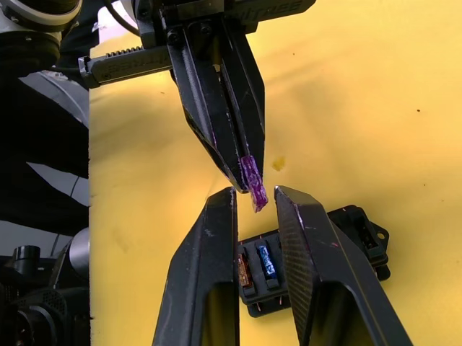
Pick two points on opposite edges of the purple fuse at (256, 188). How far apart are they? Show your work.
Real size ≈ 2.0 cm
Endpoints: (247, 155), (262, 207)
Size in pixels = sqrt((262 - 247)^2 + (207 - 155)^2) = 54 px
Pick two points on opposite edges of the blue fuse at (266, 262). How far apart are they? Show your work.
Real size ≈ 2.0 cm
Endpoints: (262, 245), (271, 278)
Size in pixels = sqrt((271 - 262)^2 + (278 - 245)^2) = 34 px
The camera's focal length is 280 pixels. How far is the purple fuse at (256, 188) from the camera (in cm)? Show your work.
Depth = focal length * real size / size in pixels = 280 * 2.0 / 54 = 10.4 cm
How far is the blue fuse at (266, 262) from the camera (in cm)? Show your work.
Depth = focal length * real size / size in pixels = 280 * 2.0 / 34 = 16.5 cm
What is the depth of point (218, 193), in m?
0.10
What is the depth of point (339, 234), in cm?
7.1
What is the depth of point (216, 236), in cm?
7.0
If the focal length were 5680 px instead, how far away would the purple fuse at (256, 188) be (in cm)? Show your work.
Depth = focal length * real size / size in pixels = 5680 * 2.0 / 54 = 210.4 cm
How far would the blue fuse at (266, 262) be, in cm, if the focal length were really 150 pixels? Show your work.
Depth = focal length * real size / size in pixels = 150 * 2.0 / 34 = 8.8 cm
